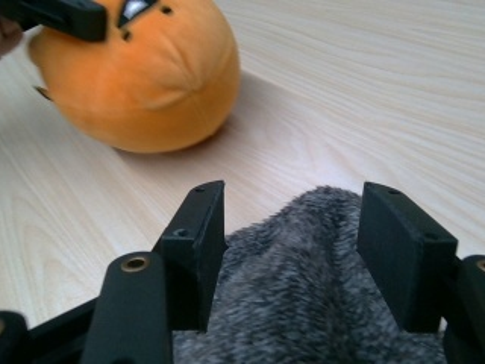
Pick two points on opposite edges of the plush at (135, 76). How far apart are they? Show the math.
Physical size ≈ 12.4 cm
Opposite edges: (41, 76), (238, 76)
Apparent size = 238 - 41 = 197 px
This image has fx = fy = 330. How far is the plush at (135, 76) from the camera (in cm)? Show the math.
Depth = focal length × physical size / apparent size = 330 × 12.4 / 197 = 20.8 cm
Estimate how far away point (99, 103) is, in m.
0.196
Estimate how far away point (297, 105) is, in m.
0.265
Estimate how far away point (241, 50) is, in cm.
33.7
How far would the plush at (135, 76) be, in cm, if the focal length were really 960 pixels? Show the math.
Depth = focal length × physical size / apparent size = 960 × 12.4 / 197 = 60.4 cm
